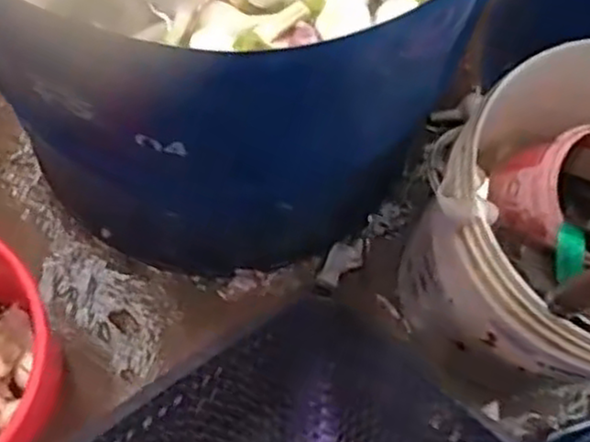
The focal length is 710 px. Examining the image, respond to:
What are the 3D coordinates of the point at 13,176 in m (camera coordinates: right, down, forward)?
(-0.411, -0.064, 0.989)

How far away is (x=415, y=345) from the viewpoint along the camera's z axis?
1.03m

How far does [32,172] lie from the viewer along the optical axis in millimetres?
995

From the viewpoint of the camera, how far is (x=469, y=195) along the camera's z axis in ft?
2.13

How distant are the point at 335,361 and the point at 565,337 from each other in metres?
0.23

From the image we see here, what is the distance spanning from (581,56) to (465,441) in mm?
436

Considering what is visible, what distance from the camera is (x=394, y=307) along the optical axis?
1023 mm

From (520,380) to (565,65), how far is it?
1.420 feet

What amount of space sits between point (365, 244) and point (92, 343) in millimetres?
397

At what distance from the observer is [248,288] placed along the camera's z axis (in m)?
0.98

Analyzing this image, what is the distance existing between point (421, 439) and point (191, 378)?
0.23m

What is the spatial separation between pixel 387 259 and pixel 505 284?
0.38 meters

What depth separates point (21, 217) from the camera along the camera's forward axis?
985 mm

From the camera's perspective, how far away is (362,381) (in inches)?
29.37

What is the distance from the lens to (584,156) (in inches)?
30.79

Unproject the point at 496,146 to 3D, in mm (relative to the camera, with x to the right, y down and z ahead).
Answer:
(241, -93, 893)

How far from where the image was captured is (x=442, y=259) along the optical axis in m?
0.81

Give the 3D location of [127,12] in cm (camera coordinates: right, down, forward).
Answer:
(-12.3, -15.4, 50.0)
